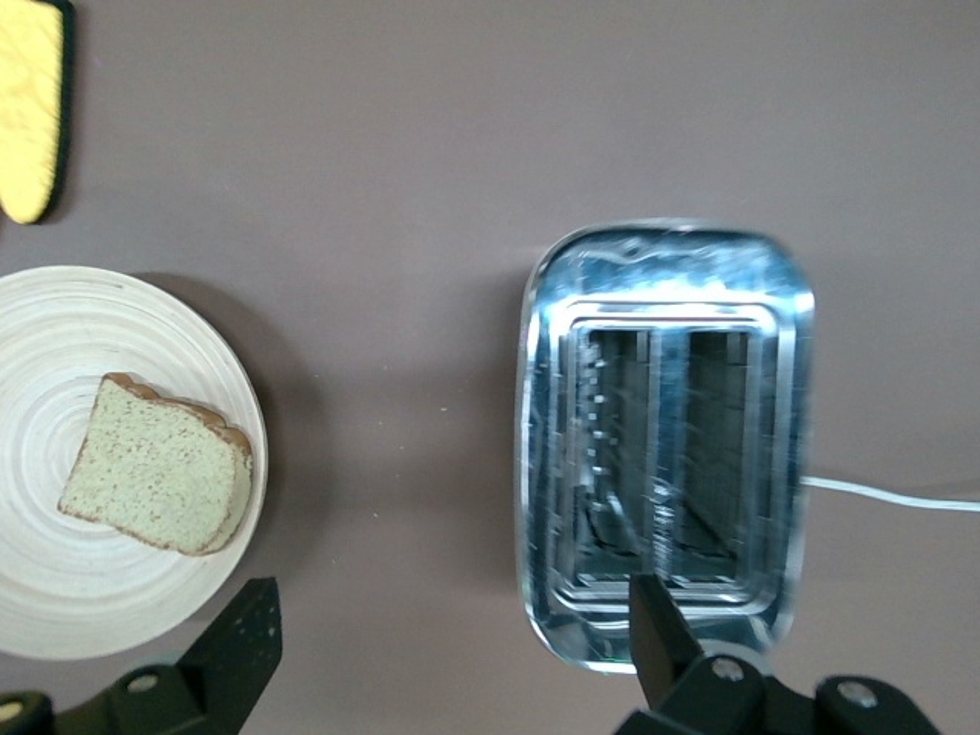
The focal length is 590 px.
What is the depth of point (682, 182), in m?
0.474
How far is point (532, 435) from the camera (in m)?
0.316
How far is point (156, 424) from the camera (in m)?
0.478
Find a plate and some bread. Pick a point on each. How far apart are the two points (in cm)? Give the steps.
Plate: pixel (86, 593), depth: about 51.4 cm
Bread: pixel (161, 473), depth: about 48.4 cm
Difference across the image: about 13.8 cm
Depth difference = 51.4 - 48.4 = 3.0 cm
Total distance = sqrt(difference across the image^2 + depth difference^2) = sqrt(13.8^2 + 3.0^2) = 14.1 cm
